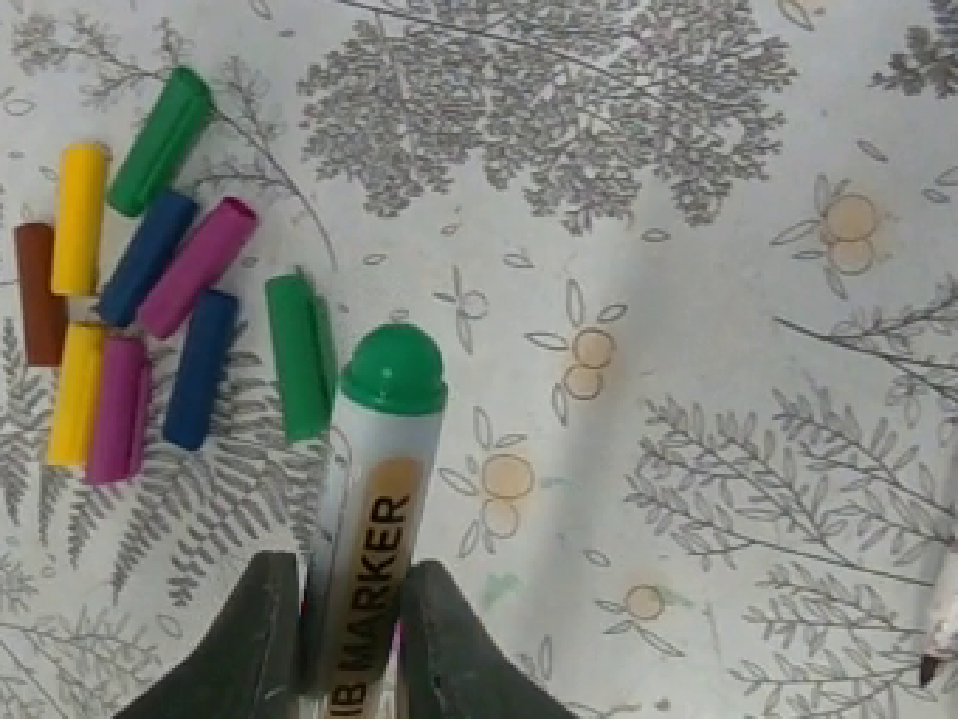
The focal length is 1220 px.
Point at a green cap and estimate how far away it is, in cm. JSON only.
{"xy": [390, 384], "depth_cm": 12.6}
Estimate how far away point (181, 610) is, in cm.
33.7
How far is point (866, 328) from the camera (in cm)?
25.0
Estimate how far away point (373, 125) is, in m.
0.302
